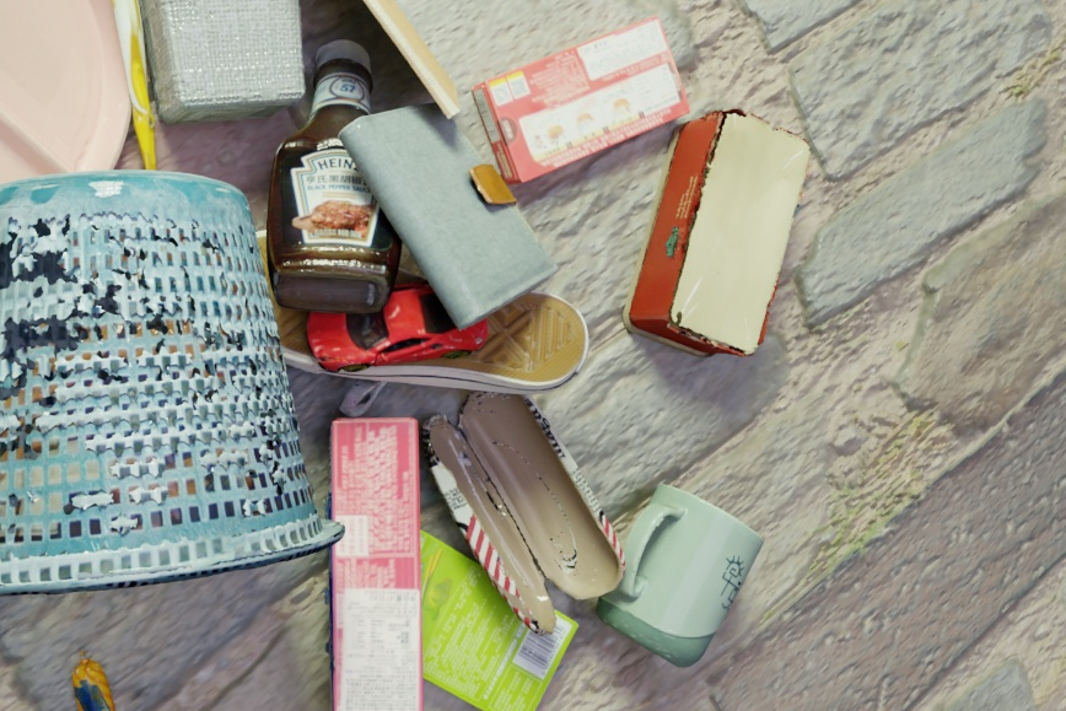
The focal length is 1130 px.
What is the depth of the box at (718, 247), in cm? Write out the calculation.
Opposite edges: (754, 115), (686, 351)
Actual size: about 17.7 cm
Size in the image = sqrt((754 - 686)^2 + (351 - 115)^2) = 246 px
Distance = focal length * actual size / size in the image = 1130 * 17.7 / 246 = 81.3 cm
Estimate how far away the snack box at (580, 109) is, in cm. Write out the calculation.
Opposite edges: (488, 139), (676, 64)
Actual size: about 14.4 cm
Size in the image = sqrt((676 - 488)^2 + (139 - 64)^2) = 202 px
Distance = focal length * actual size / size in the image = 1130 * 14.4 / 202 = 80.6 cm
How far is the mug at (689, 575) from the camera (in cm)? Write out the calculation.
Opposite edges: (713, 504), (640, 644)
Actual size: about 11.0 cm
Size in the image = sqrt((713 - 640)^2 + (644 - 504)^2) = 158 px
Distance = focal length * actual size / size in the image = 1130 * 11.0 / 158 = 78.7 cm
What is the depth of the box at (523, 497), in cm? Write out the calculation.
Opposite edges: (475, 392), (594, 598)
Actual size: about 15.9 cm
Size in the image = sqrt((594 - 475)^2 + (598 - 392)^2) = 238 px
Distance = focal length * actual size / size in the image = 1130 * 15.9 / 238 = 75.5 cm
